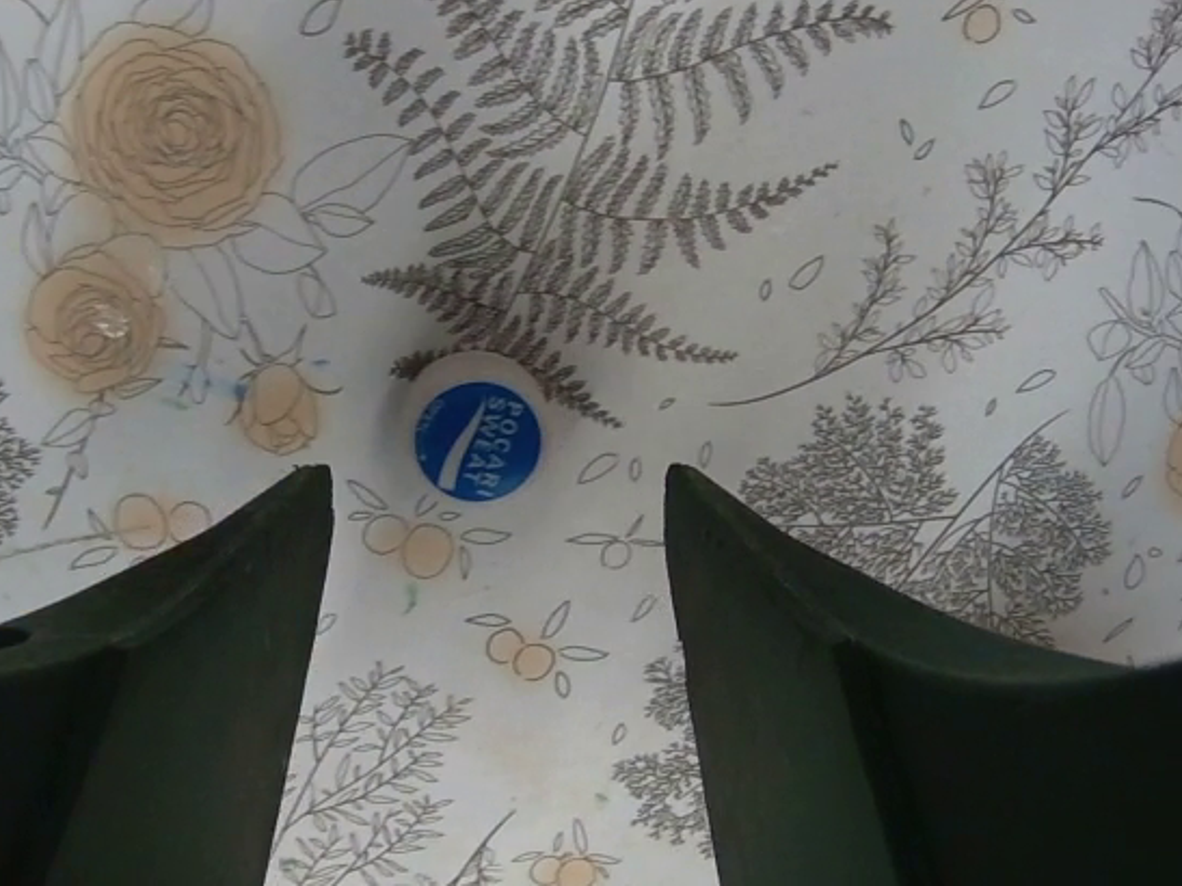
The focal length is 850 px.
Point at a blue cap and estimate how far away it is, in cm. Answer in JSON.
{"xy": [476, 441], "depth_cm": 16.3}
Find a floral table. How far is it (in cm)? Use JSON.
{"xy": [828, 44], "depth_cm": 16.5}
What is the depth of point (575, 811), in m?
0.203
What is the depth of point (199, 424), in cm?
17.4
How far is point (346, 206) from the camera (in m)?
0.166
